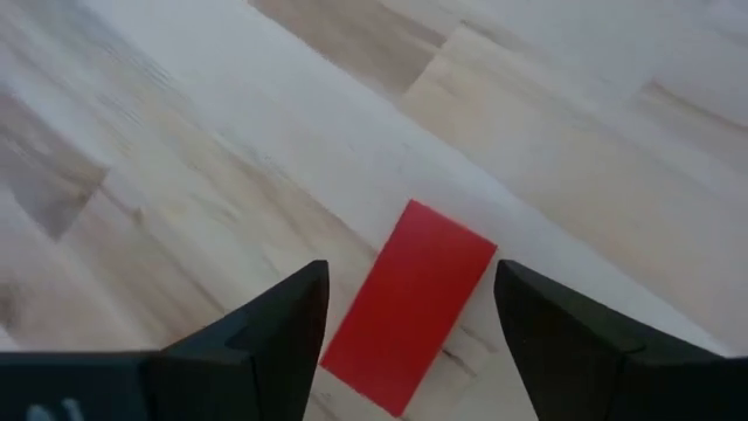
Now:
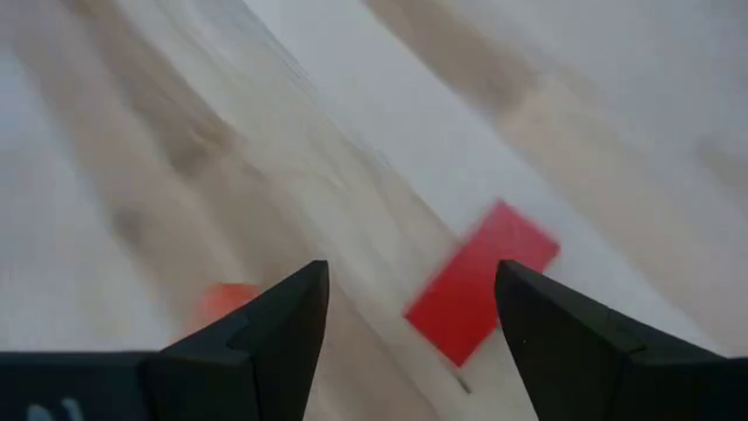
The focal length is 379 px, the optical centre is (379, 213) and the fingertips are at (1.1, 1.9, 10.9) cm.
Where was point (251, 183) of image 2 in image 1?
[133, 226]
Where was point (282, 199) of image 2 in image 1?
[171, 240]
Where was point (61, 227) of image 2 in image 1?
out of view
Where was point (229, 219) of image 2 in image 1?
[115, 274]
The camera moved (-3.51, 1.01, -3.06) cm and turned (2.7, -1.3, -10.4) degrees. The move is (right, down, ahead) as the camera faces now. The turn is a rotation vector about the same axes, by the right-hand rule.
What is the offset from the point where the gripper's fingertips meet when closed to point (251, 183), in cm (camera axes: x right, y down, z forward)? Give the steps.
Same point in image 1: (133, 226)
Lens distortion: small
Without the rotation = (133, 226) rotated by (-2.7, 1.3, 10.4) degrees = (145, 200)
Shift in x = 145 − 251 = -106 px
Pixels from centre = 145 − 379 = -234 px
Depth = (focal length × move right − pixels from centre × move ahead) / shift = (379 × (-3.51) − (-234) × (-3.06)) / (-106) = (-1330.29 − 716.04) / (-106) = -2046.33 / (-106) = 19.3 cm
Right of the camera = (x − centre x) × depth / focal length = (251 − 379) × 19.3 / 379 = -6.5 cm
Down from the camera = (y − centre y) × depth / focal length = (183 − 213) × 19.3 / 379 = -1.5 cm
From the fingertips = (right, down, depth) − fingertips = (-6.5, -1.5, 19.3) − (1.1, 1.9, 10.9) = (-7.6, -3.4, 8.4) cm
Between the fingers? no
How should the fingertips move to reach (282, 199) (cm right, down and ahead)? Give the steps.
Same point in image 1: (171, 240)
Lens distortion: small
Without the rotation = (171, 240) rotated by (-2.7, 1.3, 10.4) degrees = (179, 221)
Shift in x = 179 − 282 = -103 px
Pixels from centre = 179 − 379 = -200 px
Depth = (focal length × move right − pixels from centre × move ahead) / shift = (379 × (-3.51) − (-200) × (-3.06)) / (-103) = (-1330.29 − 612) / (-103) = -1942.29 / (-103) = 18.9 cm
Right of the camera = (x − centre x) × depth / focal length = (282 − 379) × 18.9 / 379 = -4.8 cm
Down from the camera = (y − centre y) × depth / focal length = (199 − 213) × 18.9 / 379 = -0.7 cm
From the fingertips = (right, down, depth) − fingertips = (-4.8, -0.7, 18.9) − (1.1, 1.9, 10.9) = (-5.9, -2.6, 8.0) cm
Between the fingers? no
